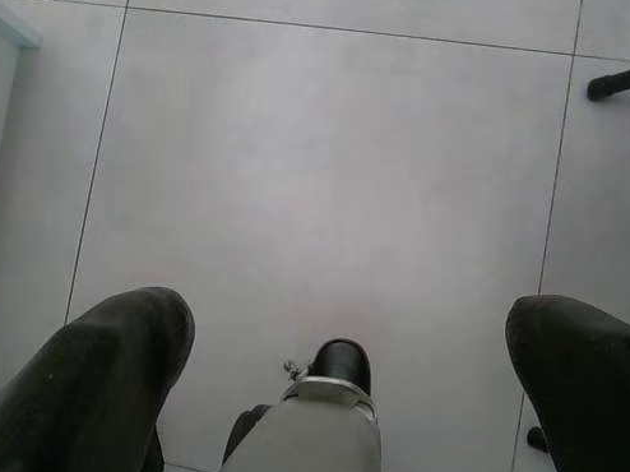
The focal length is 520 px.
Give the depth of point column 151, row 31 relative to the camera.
Around 0.661 m.
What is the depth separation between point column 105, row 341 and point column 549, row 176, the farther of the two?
Around 0.537 m.
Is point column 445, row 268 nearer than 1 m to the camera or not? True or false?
True.
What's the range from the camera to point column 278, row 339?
Around 0.620 m.
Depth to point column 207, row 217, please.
Around 0.642 m.
